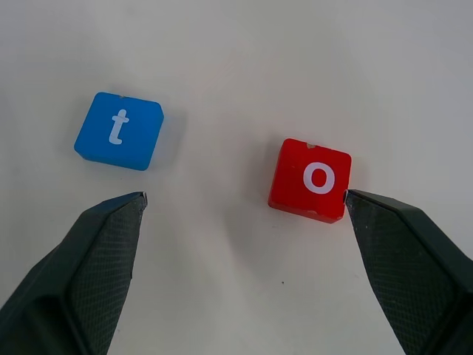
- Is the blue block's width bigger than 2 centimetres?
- Yes.
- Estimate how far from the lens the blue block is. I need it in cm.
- 13.8 centimetres.
